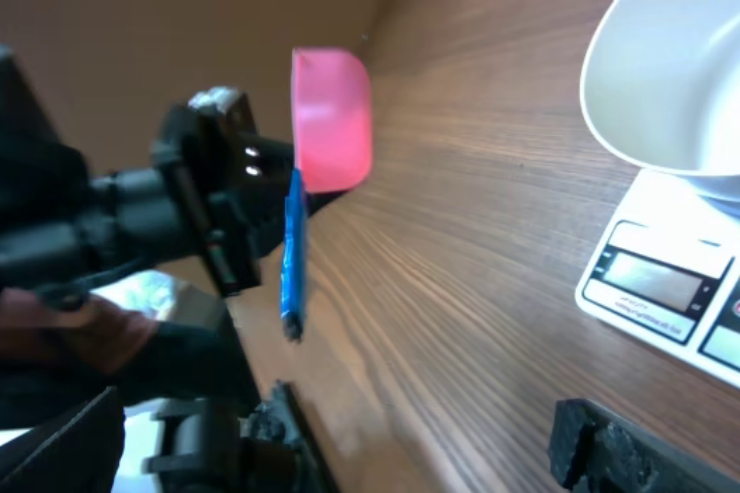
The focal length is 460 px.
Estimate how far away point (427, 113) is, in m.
0.583
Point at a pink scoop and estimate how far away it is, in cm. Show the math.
Pixel: (332, 89)
Edge pixels: (332, 49), (332, 190)
Span in pixels = 190 - 49 = 141 px
Real span ~ 6.7 cm
Distance from the camera = focal length * real span / span in pixels = 460 * 6.7 / 141 = 21.9 cm
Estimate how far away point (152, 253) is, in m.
0.245
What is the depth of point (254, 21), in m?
0.813
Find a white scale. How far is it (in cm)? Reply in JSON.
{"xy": [691, 278], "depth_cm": 24.1}
